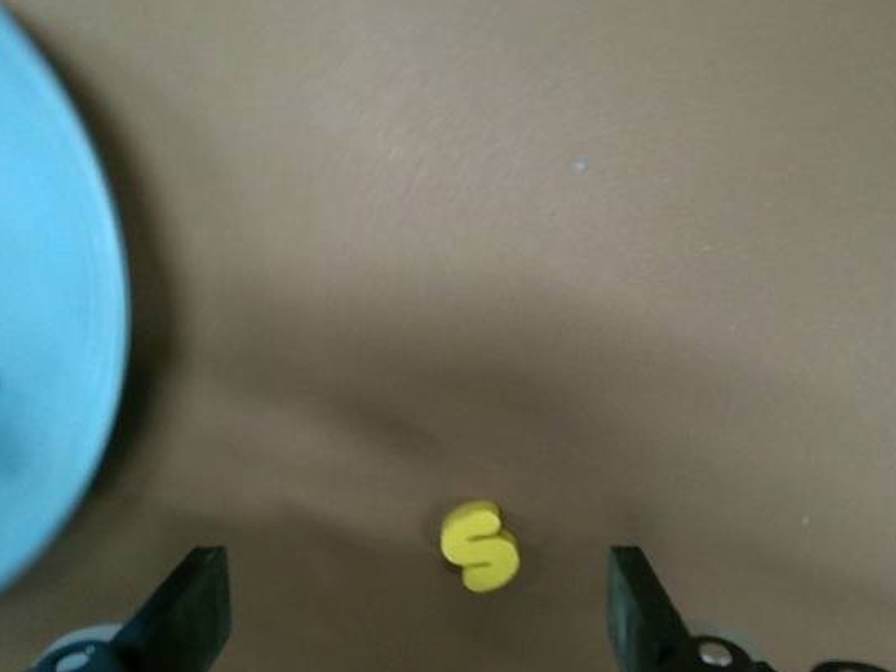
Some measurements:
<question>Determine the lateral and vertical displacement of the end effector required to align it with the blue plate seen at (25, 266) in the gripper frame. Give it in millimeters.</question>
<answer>You'd move 111 millimetres to the left and 75 millimetres up.</answer>
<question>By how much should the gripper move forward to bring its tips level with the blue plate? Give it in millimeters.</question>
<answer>20 millimetres forward.</answer>
